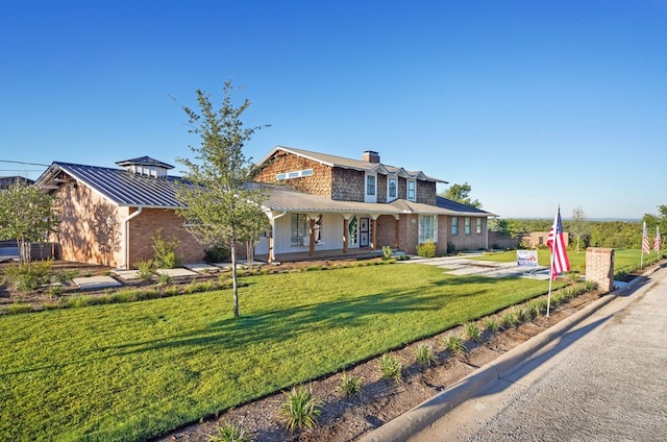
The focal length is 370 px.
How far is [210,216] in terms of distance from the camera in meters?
7.02

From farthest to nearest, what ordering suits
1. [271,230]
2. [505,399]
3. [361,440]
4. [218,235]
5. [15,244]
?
[15,244] > [271,230] > [218,235] > [505,399] > [361,440]

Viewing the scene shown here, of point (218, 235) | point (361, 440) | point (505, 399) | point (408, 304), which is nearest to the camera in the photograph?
point (361, 440)

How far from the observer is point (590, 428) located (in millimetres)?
3965

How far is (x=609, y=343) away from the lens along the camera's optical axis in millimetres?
6902

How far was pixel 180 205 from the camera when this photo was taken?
1488 centimetres

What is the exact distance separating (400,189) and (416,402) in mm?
22508

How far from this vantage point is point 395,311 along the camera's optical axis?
8055 mm

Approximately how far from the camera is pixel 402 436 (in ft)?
12.1

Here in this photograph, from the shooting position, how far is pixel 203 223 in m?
7.34

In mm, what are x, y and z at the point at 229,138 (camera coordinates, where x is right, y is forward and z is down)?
(-1971, 7062, -1575)

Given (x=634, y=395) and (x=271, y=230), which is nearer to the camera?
(x=634, y=395)

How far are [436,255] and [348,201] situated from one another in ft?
20.3

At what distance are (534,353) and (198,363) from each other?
538 centimetres

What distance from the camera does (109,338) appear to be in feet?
19.4

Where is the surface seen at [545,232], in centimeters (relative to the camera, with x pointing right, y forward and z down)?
(1846, 3234, 104)

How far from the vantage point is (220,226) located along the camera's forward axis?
7160mm

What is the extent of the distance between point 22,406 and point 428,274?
11900 mm

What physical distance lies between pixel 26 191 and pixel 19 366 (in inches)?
429

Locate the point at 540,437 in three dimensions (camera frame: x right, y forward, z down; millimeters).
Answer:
(2111, 3791, 2207)

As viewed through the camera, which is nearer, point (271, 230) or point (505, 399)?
point (505, 399)

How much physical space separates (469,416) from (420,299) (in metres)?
5.14

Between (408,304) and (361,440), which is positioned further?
(408,304)
